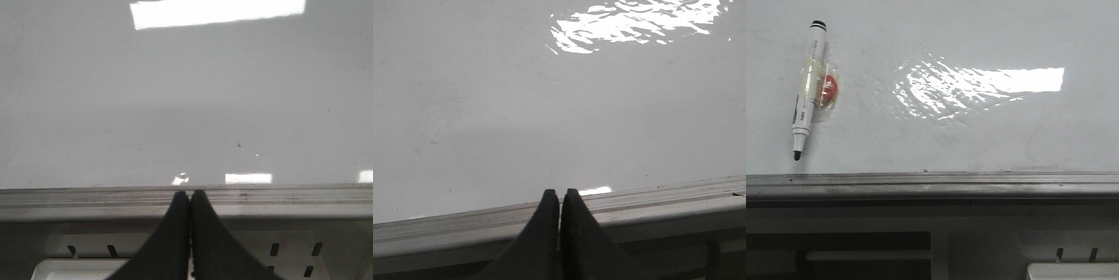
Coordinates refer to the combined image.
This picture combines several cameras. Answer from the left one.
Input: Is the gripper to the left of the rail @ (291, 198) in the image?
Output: yes
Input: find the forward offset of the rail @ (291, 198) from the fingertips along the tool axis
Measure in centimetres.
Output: 4.4 centimetres
